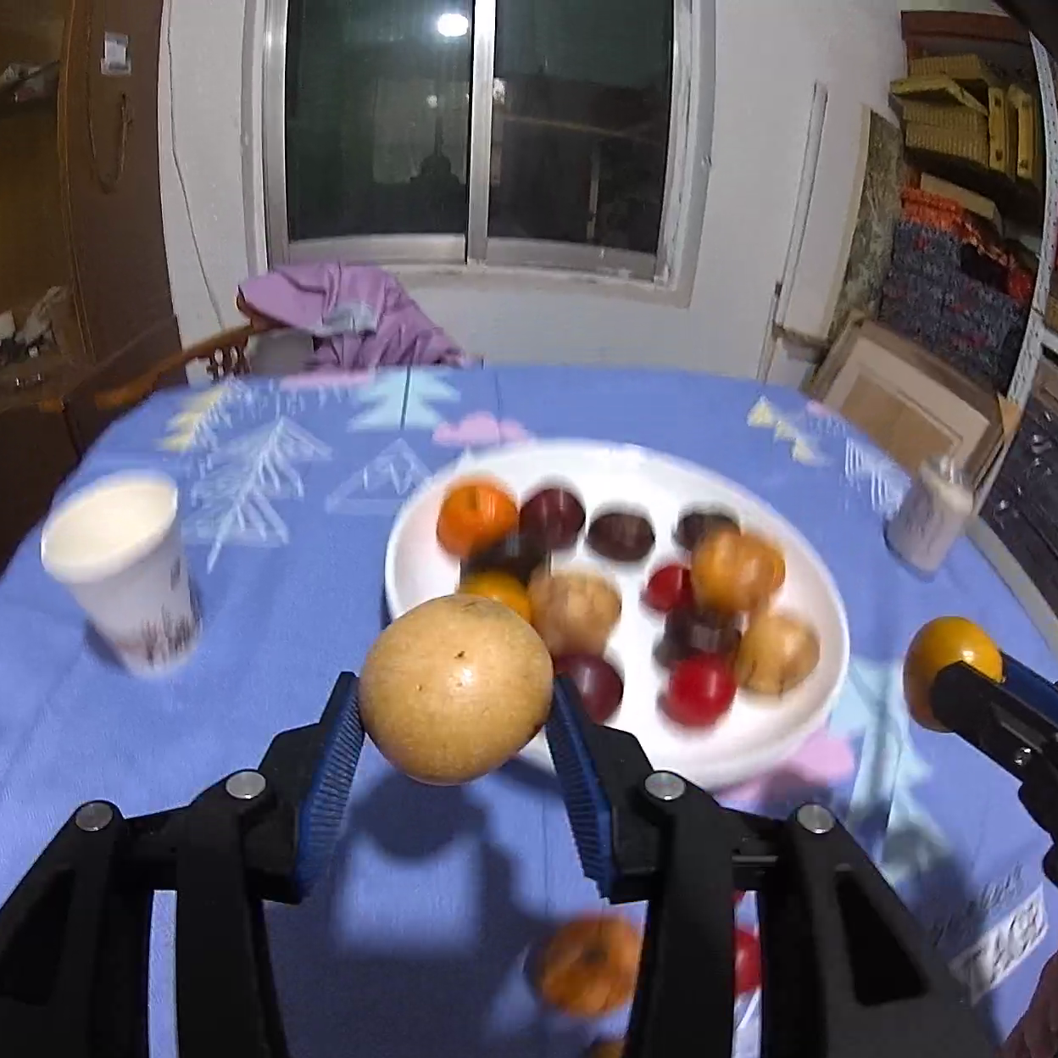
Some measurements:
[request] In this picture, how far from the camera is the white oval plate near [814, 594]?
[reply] I'd say 253 mm.
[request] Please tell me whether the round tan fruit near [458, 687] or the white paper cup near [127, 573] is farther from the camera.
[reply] The white paper cup, I'd say.
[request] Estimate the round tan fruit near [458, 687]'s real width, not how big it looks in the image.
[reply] The round tan fruit near [458, 687]: about 43 mm.
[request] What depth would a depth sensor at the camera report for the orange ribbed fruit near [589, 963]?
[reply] 123 mm.
